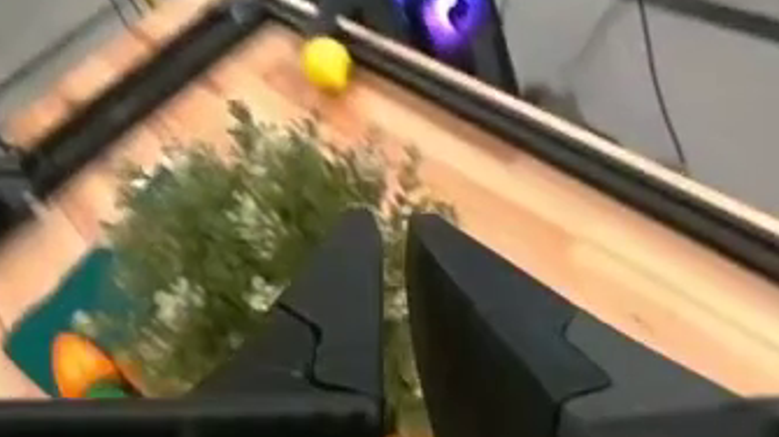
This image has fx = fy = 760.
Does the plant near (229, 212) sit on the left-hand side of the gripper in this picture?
Yes
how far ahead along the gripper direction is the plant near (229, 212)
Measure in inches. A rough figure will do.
Approximately 8in.
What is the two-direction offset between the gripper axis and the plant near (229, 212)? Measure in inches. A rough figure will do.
Left: 2in and down: 4in.
